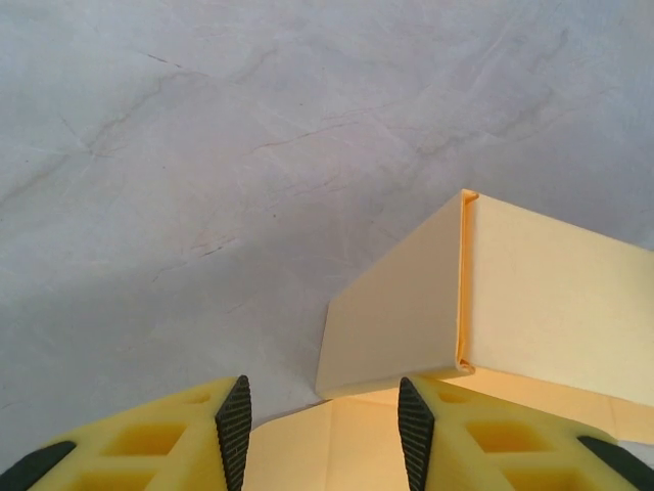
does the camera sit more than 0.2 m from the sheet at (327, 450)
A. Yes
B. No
B.
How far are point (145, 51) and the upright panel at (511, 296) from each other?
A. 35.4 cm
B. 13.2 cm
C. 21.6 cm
C.
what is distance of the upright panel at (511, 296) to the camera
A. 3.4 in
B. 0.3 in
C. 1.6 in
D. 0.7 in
A.
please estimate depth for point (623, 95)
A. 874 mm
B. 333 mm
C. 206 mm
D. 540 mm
B.
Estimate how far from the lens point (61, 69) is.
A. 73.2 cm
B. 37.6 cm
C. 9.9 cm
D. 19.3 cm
D.
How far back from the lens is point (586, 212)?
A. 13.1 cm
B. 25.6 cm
B.
